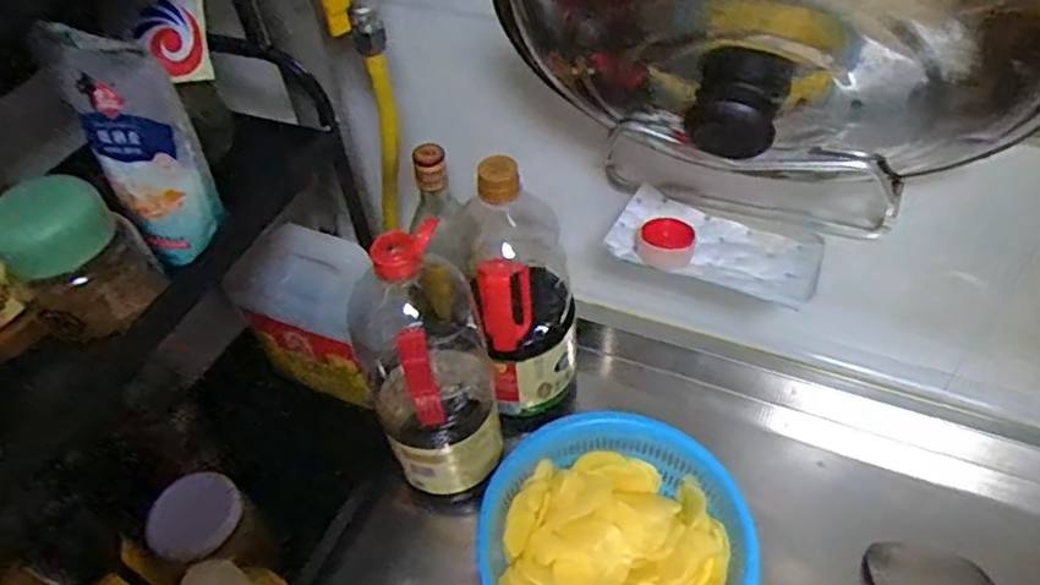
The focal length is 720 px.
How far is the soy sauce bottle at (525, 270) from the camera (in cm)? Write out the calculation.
Edge pixels: (490, 155), (546, 410)
True span ≈ 24.0 cm
Span in the image = √((546 − 490)² + (410 − 155)²) = 261 px
Distance from the camera = focal length × true span / span in the image = 720 × 24.0 / 261 = 66.2 cm
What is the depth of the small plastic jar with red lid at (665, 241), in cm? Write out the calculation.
Edge pixels: (635, 243), (695, 243)
True span ≈ 4.7 cm
Span in the image = 695 − 635 = 60 px
Distance from the camera = focal length × true span / span in the image = 720 × 4.7 / 60 = 56.4 cm
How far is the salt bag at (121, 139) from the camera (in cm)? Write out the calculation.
Edge pixels: (57, 23), (192, 262)
True span ≈ 17.3 cm
Span in the image = √((192 − 57)² + (262 − 23)²) = 274 px
Distance from the camera = focal length × true span / span in the image = 720 × 17.3 / 274 = 45.5 cm
